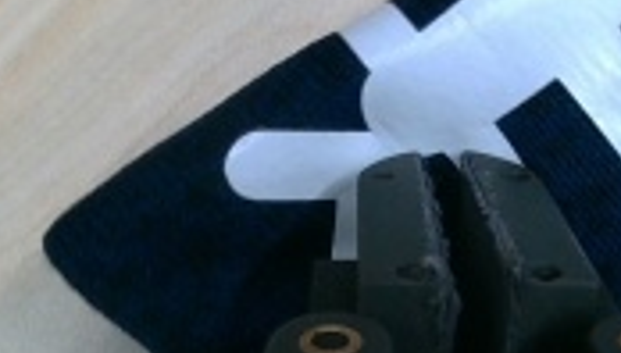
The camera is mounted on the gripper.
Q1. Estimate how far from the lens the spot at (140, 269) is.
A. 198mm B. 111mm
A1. B

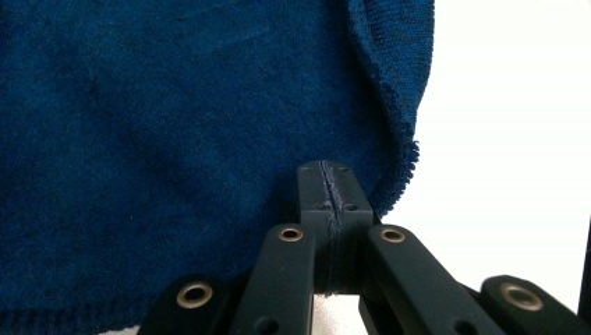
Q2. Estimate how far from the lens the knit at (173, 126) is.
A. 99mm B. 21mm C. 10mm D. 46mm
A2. A

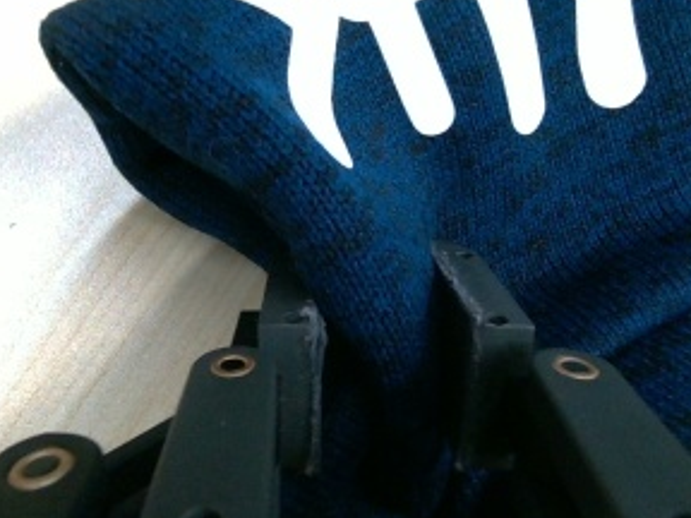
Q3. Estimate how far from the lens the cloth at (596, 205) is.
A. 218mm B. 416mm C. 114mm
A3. C

